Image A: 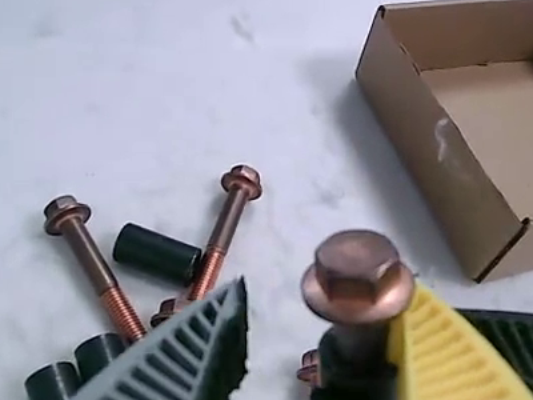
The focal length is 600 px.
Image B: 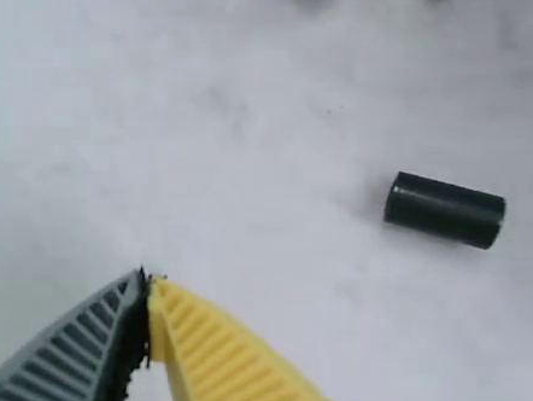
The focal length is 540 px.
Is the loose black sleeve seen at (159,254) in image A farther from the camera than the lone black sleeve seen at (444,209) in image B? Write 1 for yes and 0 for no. 1
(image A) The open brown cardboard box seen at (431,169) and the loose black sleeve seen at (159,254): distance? about 14.0 cm
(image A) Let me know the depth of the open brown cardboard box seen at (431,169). about 30.2 cm
